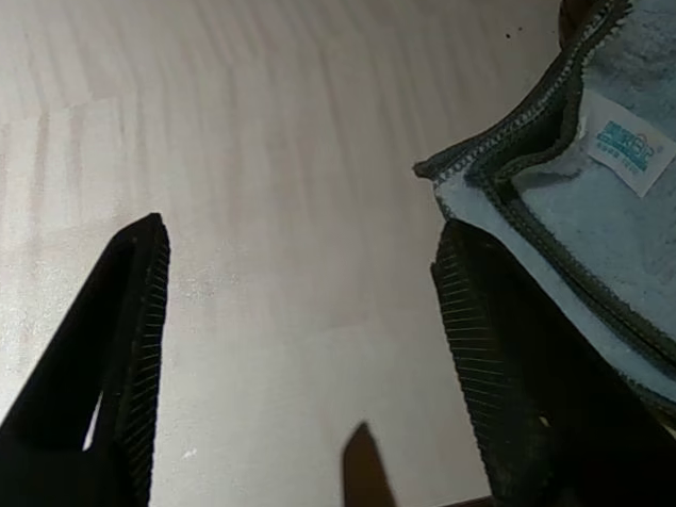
Question: What's the z-distance of pixel (292, 42) from the camera? Answer in m.
Answer: 0.32m

Question: Along the viewing direction, how far away is pixel (642, 67)? Answer in m.
Answer: 0.25m

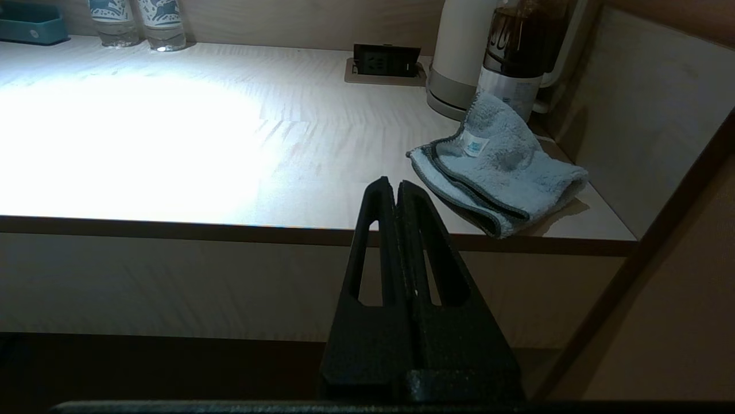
Question: What's the z-distance of pixel (594, 35) from the camera? Answer in m.
Answer: 0.39m

Question: Along the viewing direction, how far away is pixel (405, 64)? Answer in m.
Answer: 0.63m

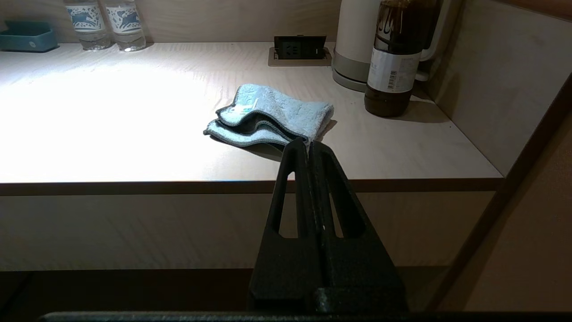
Question: What's the z-distance of pixel (76, 54) from the camera? Answer in m.
Answer: 0.64m

Question: Along the viewing direction, how far away is pixel (36, 166)? Answer in m.
Answer: 0.33m

